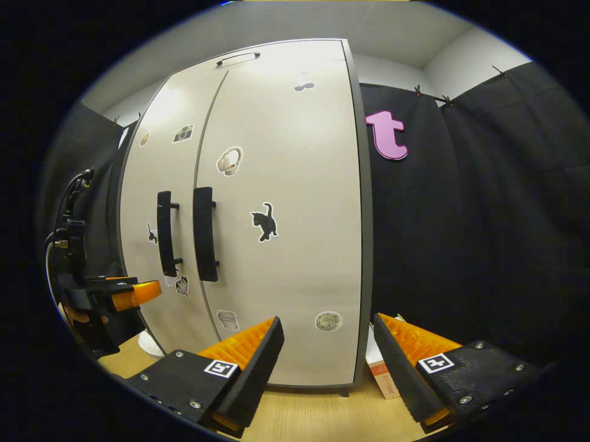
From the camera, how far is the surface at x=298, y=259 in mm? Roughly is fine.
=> 264 millimeters
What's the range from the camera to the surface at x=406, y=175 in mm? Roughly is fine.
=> 722 millimeters
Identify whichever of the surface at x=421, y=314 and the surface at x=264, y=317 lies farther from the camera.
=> the surface at x=421, y=314
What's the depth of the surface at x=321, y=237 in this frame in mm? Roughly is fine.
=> 263 millimeters
